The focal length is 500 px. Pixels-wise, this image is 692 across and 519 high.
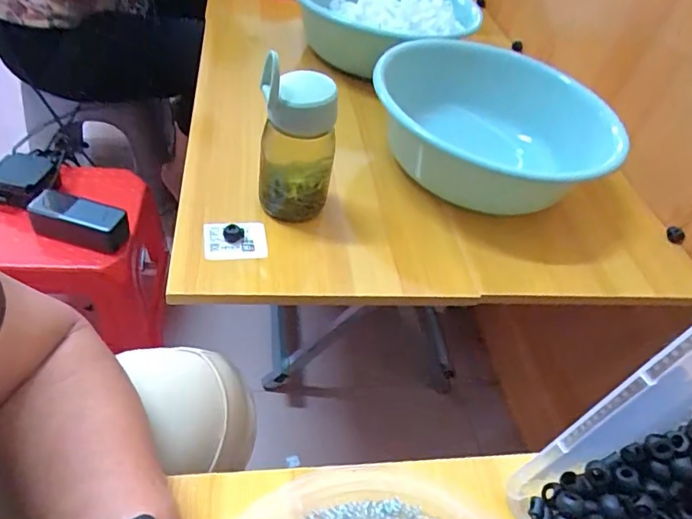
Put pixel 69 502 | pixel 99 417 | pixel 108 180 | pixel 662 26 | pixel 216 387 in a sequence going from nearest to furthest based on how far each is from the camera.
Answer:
pixel 69 502, pixel 99 417, pixel 216 387, pixel 662 26, pixel 108 180

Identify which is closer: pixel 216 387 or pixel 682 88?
pixel 216 387

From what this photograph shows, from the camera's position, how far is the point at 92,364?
0.311 metres

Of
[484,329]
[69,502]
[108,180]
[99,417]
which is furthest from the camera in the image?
[484,329]

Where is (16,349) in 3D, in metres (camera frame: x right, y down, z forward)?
(-0.192, 0.053, 0.293)

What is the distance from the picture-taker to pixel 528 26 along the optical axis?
3.343 ft

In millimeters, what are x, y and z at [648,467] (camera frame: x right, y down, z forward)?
(213, 146, 353)

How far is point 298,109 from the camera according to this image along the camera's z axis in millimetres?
421

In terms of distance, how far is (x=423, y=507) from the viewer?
1.122 feet

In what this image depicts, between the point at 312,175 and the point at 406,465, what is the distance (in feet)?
0.912

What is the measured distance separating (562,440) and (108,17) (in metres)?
0.863

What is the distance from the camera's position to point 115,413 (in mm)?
301

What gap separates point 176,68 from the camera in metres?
0.825

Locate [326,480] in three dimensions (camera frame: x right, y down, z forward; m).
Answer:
(-0.013, 0.148, 0.337)

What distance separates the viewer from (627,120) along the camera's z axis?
0.698 meters

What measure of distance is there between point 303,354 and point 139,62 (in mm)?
571

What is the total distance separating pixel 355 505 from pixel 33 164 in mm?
699

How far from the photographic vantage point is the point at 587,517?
332 mm

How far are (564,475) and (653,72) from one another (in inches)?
21.87

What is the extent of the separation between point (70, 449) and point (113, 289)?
0.526 metres

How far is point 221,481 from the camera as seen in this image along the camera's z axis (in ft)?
1.095

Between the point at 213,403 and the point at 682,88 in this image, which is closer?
the point at 213,403
